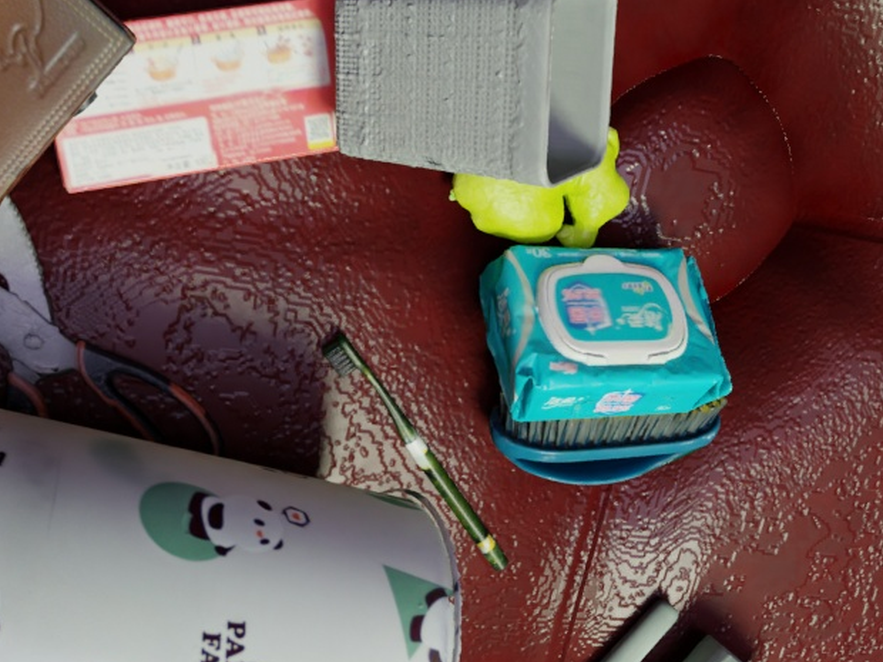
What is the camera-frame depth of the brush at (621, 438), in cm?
76.7
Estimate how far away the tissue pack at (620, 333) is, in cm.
71.7
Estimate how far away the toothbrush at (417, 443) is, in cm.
76.0
